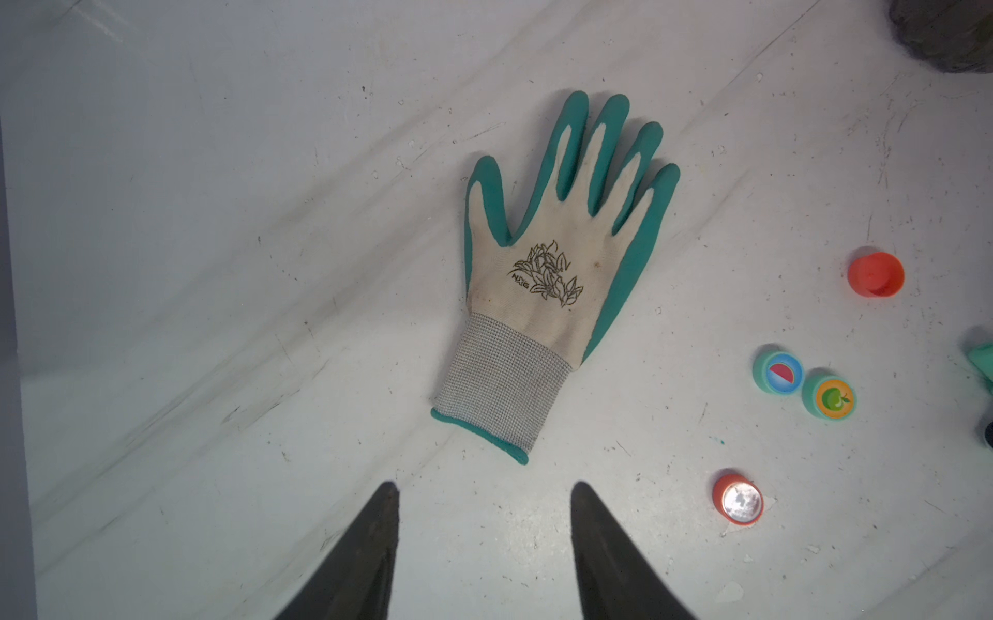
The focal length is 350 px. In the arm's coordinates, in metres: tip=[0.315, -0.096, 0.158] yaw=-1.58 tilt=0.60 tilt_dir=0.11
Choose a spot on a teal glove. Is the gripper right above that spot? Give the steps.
Teal glove: at (548, 258)
Spot straight below the gripper: (505, 415)
Error right in the image ≈ 0.029 m
Error up in the image ≈ 0.095 m
Image right, in the arm's axes = (cos(yaw), sin(yaw)) = (cos(-1.58), sin(-1.58)) = (-0.009, -1.000)
Image up, in the arm's axes = (-sin(yaw), cos(yaw)) = (1.000, -0.009)
Move = error right * image right + error up * image up = 0.029 * (-0.009, -1.000) + 0.095 * (1.000, -0.009) = (0.095, -0.030) m
New position = tip + move = (0.315, -0.096) + (0.095, -0.030) = (0.410, -0.126) m
Length of the move = sqrt(0.095^2 + (-0.030)^2) = 0.100 m
Lined up (within 0.02 m)? 0.100 >= 0.02, so no
